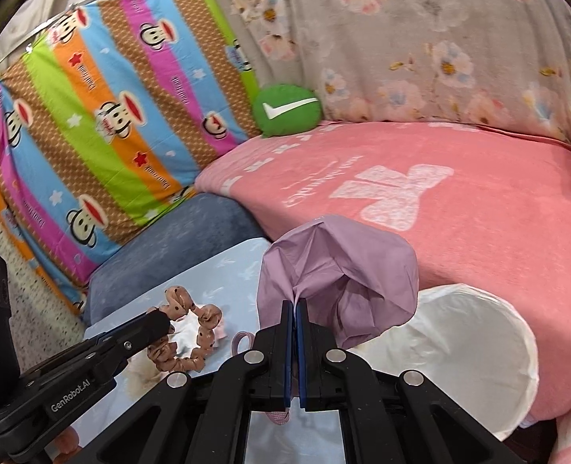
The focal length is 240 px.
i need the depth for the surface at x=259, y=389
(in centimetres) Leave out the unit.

6.6

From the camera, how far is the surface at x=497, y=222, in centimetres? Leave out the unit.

30.9

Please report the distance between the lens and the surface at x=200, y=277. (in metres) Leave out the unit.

0.549

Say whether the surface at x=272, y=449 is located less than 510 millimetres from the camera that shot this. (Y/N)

Y.

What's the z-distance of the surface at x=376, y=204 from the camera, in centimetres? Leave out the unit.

46.3

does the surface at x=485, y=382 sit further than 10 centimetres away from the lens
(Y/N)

Y.

